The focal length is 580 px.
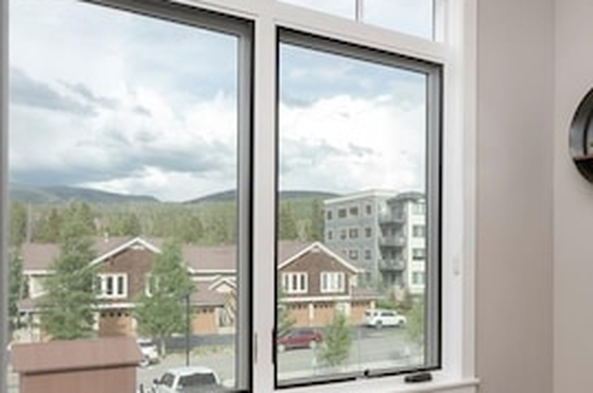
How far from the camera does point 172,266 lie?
210 centimetres

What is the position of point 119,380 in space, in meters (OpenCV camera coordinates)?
(-0.60, 0.64, 1.97)

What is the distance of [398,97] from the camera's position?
2.63 meters

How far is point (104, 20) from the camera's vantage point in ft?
6.82

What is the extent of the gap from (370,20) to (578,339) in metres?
1.75

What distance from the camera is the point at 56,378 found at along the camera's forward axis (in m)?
1.88

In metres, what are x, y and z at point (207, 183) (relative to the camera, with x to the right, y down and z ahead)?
(-0.32, -0.04, 2.19)

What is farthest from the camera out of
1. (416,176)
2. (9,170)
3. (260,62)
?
(416,176)

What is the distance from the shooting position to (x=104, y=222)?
2.01m

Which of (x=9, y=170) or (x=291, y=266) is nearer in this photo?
(x=9, y=170)

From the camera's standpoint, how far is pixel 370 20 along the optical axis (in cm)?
253

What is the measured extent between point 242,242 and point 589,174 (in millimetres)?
1619

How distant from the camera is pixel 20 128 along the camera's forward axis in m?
1.93

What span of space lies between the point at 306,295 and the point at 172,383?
2.03 ft

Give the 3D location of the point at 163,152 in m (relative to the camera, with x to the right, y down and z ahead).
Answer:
(-0.46, -0.14, 2.13)

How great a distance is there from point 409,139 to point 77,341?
1604 mm

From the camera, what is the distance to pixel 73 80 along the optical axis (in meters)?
2.02

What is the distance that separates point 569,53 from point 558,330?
1345mm

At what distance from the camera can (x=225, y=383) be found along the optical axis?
2146 millimetres

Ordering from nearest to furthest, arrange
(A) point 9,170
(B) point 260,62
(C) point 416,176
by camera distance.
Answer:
(A) point 9,170 < (B) point 260,62 < (C) point 416,176

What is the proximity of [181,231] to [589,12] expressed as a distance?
2.15m

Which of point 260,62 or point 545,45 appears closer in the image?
point 260,62
